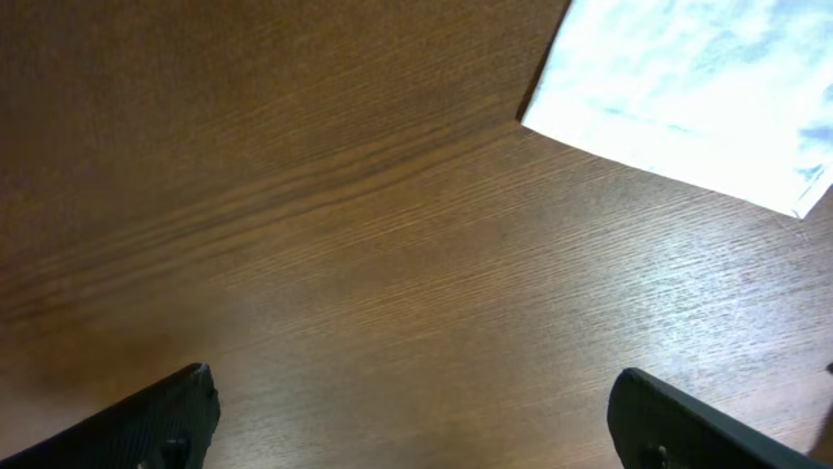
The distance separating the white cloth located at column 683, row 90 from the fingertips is 23.0 centimetres.
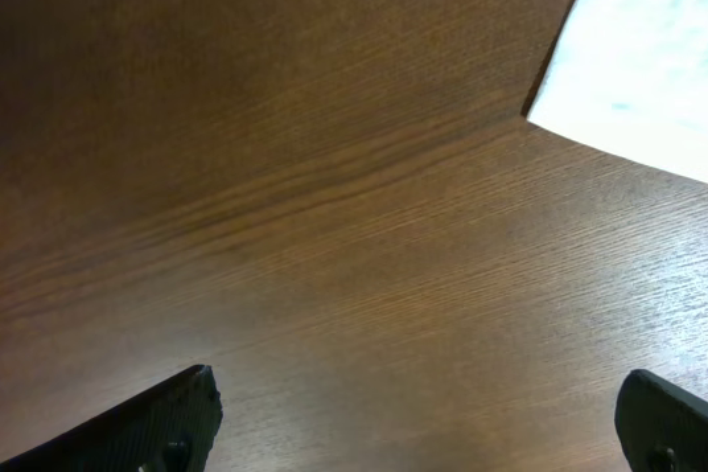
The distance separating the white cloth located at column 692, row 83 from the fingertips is 23.1 centimetres.
